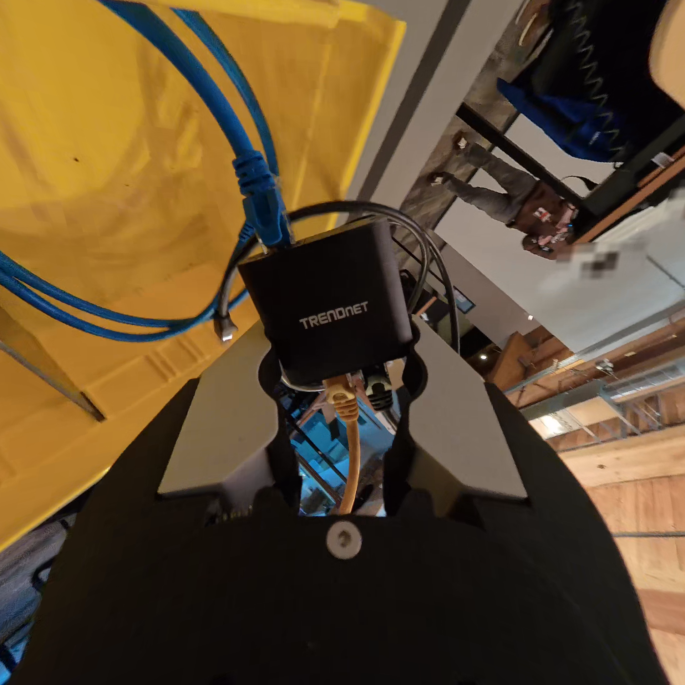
Q: Report the depth value at pixel x=349, y=272. (in mm) Number only.
A: 100
Q: Say the depth of pixel x=525, y=432. (in mm) Number only.
A: 74
Q: So how far away from us is pixel x=633, y=171 in this picture (mm)? Number only.
A: 1083
Q: How far back from the lens is pixel x=473, y=502 (mm)? Number only.
A: 60
Q: Farther one, pixel x=517, y=265 or pixel x=648, y=487?
A: pixel x=517, y=265
Q: I want to know how far pixel x=249, y=232 is from the camera. (in mm) Number only.
A: 138
Q: Measure the straight-line distance from pixel x=473, y=502 to pixel x=633, y=171. (in mm) Number only.
A: 1628
